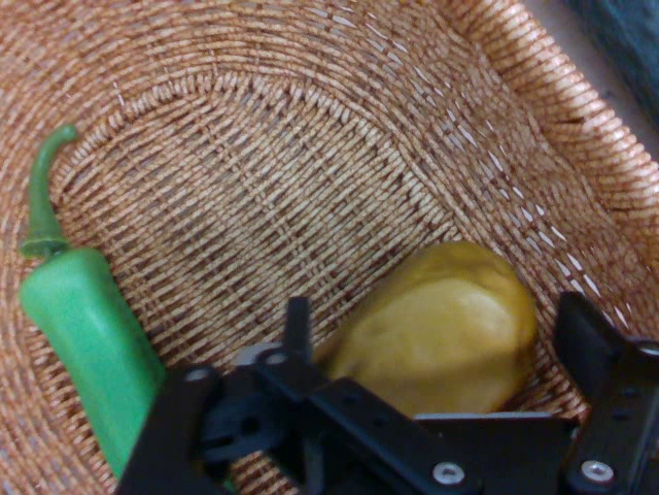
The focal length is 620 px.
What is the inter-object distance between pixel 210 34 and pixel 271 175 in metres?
0.055

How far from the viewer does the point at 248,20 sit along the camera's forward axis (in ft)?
0.731

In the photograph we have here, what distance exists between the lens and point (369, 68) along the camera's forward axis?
0.715 feet

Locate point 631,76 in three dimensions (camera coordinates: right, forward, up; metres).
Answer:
(0.094, 0.196, 0.053)

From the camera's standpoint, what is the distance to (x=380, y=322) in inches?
7.24

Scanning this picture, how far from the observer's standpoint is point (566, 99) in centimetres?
15.3

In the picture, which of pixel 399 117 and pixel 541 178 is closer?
pixel 541 178

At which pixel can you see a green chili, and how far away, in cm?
(89, 340), 21.3 cm

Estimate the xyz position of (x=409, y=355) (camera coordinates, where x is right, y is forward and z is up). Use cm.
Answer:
(2.3, 17.9, -3.1)

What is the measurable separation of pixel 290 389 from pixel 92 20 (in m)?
0.162

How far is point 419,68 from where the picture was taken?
206 millimetres

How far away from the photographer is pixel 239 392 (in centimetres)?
13.7

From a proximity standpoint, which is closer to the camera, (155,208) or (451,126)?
(451,126)

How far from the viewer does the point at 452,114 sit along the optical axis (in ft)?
0.684

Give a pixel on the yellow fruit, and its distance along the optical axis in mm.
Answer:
(443, 330), 178 mm

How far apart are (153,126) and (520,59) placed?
140 mm

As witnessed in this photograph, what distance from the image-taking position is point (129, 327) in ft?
0.725

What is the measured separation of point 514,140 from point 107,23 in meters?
0.146

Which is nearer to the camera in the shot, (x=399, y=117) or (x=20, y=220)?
(x=399, y=117)
